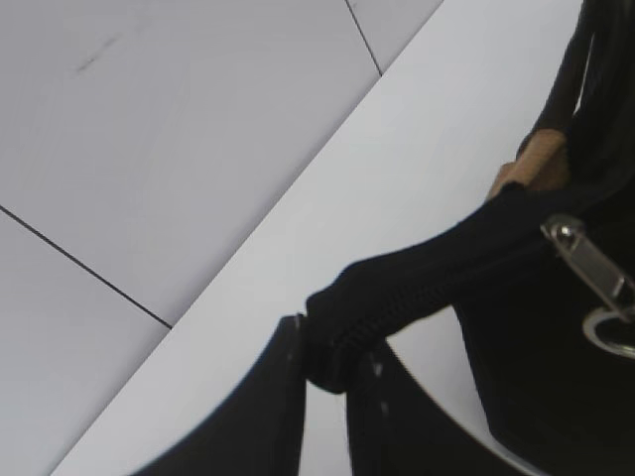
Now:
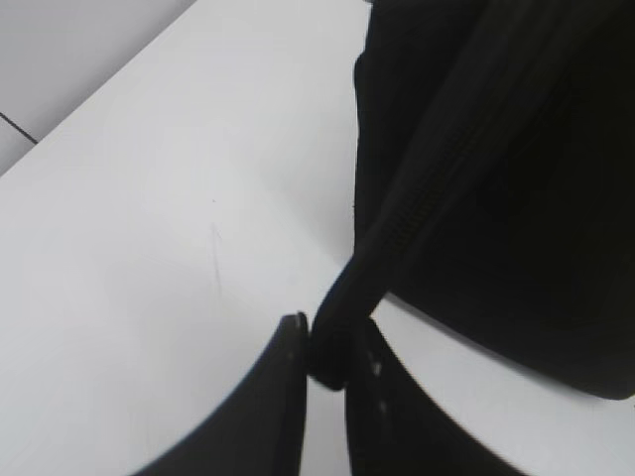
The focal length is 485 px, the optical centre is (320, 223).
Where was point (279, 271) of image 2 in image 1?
hidden
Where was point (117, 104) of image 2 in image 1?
[232, 279]
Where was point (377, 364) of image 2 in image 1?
on the gripper
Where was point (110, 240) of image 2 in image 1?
hidden
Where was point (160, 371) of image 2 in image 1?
out of view
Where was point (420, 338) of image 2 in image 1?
out of view
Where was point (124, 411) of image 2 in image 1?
out of view
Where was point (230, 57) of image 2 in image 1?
[325, 224]
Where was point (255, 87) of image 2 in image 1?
[350, 248]
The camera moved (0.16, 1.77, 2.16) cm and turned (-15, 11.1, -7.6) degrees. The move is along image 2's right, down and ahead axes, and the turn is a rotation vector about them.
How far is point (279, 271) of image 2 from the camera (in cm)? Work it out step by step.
In image 1: hidden, so can't triangulate
Estimated depth: about 31.0 cm
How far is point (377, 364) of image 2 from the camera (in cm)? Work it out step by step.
In image 1: it moves with the camera, so can't triangulate
Estimated depth: about 9.3 cm
